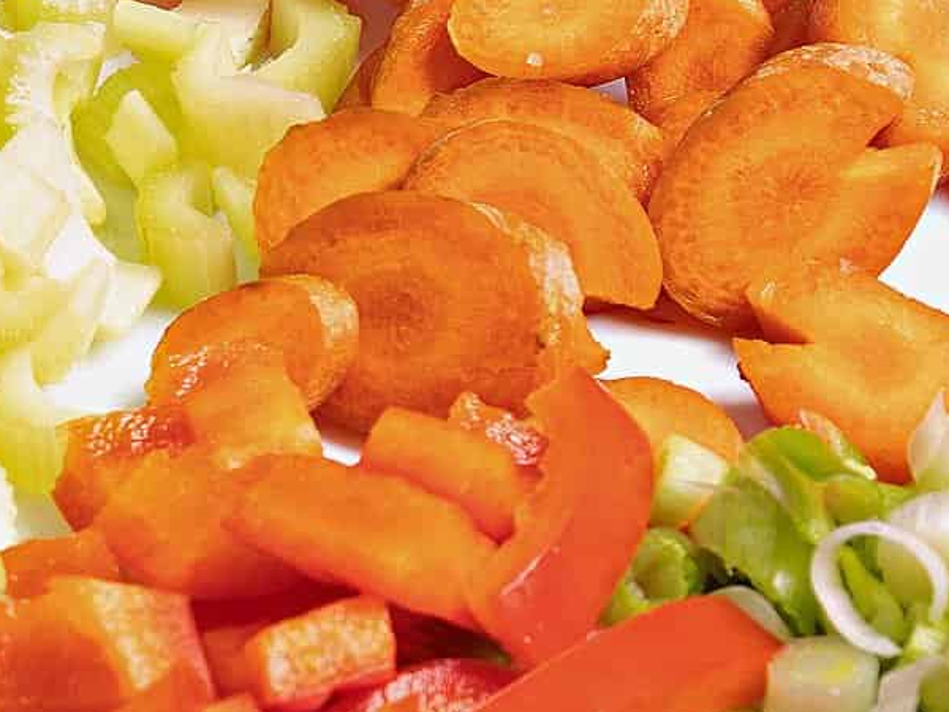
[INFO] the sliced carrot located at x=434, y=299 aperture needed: 0.030 m.
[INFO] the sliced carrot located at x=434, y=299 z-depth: 0.529 m.
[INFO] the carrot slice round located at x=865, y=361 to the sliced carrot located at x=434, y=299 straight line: 0.053 m.
